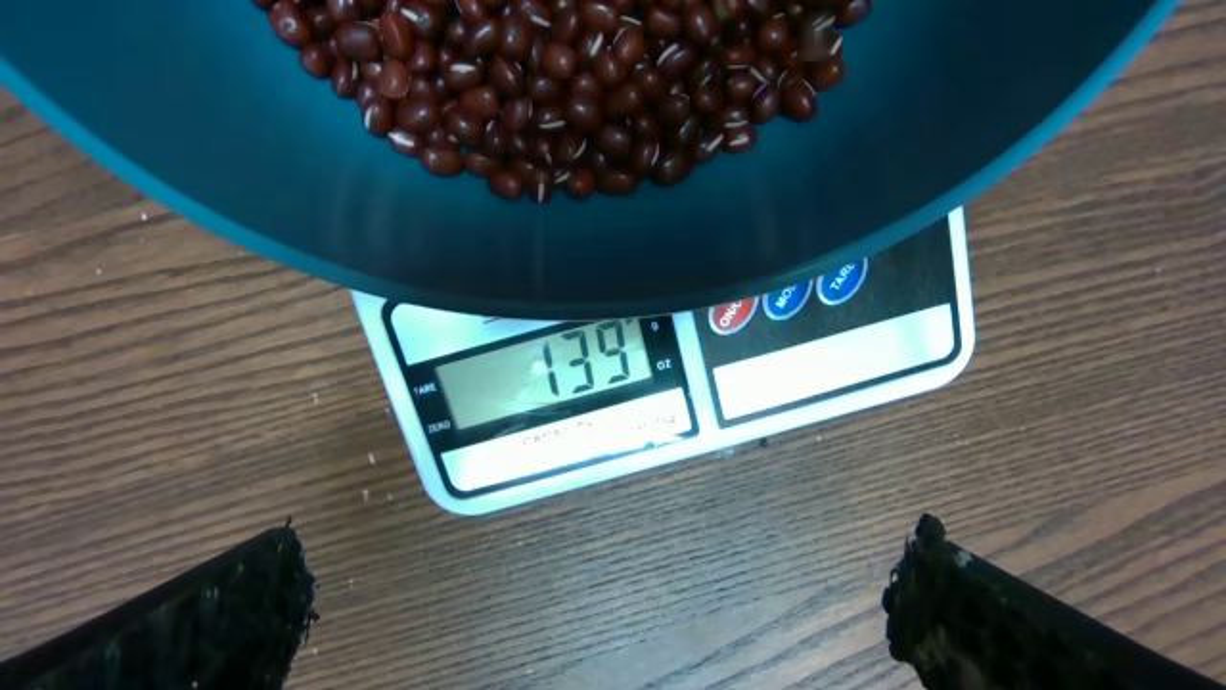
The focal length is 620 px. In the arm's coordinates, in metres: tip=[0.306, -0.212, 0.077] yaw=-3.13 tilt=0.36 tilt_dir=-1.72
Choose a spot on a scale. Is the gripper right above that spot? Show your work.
Scale: at (546, 405)
Spot straight below the gripper: (596, 448)
Offset right in the picture ≈ -0.013 m
Offset up in the picture ≈ 0.012 m
Picture right, in the arm's axes = (cos(yaw), sin(yaw)) = (cos(-3.13), sin(-3.13)) = (-1.000, -0.012)
Picture up, in the arm's axes = (-sin(yaw), cos(yaw)) = (0.012, -1.000)
Move = offset right * picture right + offset up * picture up = -0.013 * (-1.000, -0.012) + 0.012 * (0.012, -1.000) = (0.013, -0.012) m
Target = tip + move = (0.306, -0.212) + (0.013, -0.012) = (0.319, -0.224) m
Length of the move = sqrt(0.013^2 + (-0.012)^2) = 0.018 m
Lined up (within 0.02 m)? 0.018 < 0.02, so yes
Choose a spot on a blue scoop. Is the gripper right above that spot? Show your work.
Blue scoop: at (167, 83)
Spot straight below the gripper: (596, 448)
Offset right in the picture ≈ -0.062 m
Offset up in the picture ≈ 0.071 m
Picture right, in the arm's axes = (cos(yaw), sin(yaw)) = (cos(-3.13), sin(-3.13)) = (-1.000, -0.012)
Picture up, in the arm's axes = (-sin(yaw), cos(yaw)) = (0.012, -1.000)
Move = offset right * picture right + offset up * picture up = -0.062 * (-1.000, -0.012) + 0.071 * (0.012, -1.000) = (0.063, -0.070) m
Target = tip + move = (0.306, -0.212) + (0.063, -0.070) = (0.369, -0.282) m
Length of the move = sqrt(0.063^2 + (-0.070)^2) = 0.094 m
Lined up (within 0.02 m)? 0.094 >= 0.02, so no
